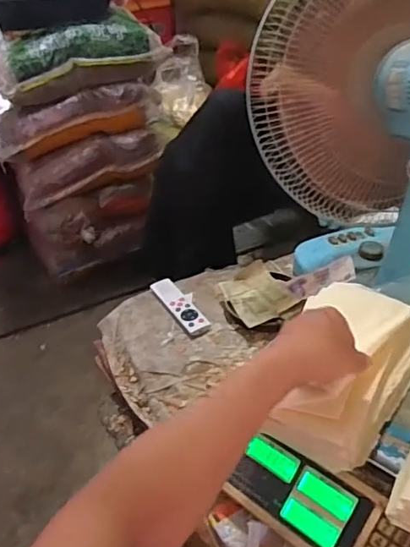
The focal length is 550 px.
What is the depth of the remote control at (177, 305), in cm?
92.4
